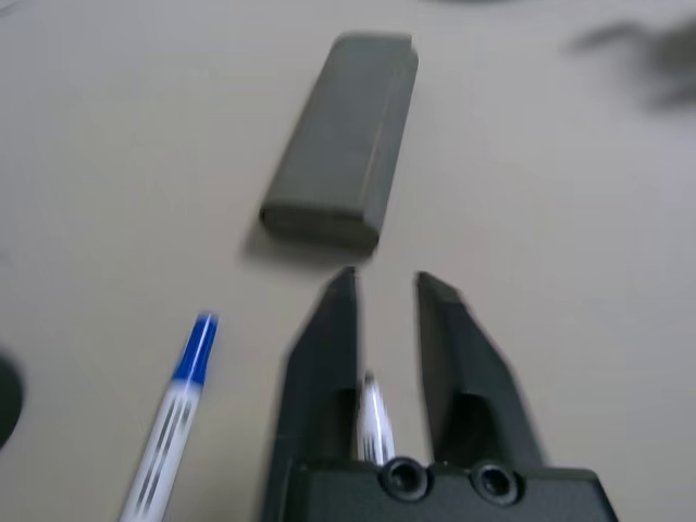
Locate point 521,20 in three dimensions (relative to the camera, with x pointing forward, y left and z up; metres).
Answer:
(0.346, -0.147, 0.196)

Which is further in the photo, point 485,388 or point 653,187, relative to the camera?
point 653,187

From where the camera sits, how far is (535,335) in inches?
7.47

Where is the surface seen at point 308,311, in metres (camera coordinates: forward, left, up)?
(0.202, 0.016, -0.024)

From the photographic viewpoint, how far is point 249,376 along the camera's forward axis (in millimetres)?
186

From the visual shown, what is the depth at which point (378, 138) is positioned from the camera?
0.229 meters

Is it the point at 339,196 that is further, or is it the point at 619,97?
the point at 619,97

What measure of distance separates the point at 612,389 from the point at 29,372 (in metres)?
0.253

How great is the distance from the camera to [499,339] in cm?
18.9

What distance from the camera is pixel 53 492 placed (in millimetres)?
163

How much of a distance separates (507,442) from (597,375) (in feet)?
0.440

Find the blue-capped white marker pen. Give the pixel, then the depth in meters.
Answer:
[175,415], 0.176 meters

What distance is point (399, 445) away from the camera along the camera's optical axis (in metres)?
0.167

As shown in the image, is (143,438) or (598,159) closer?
(143,438)

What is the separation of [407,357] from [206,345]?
88 millimetres

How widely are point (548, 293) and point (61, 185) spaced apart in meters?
0.286

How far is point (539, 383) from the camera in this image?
0.178m

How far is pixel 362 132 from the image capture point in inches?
9.22
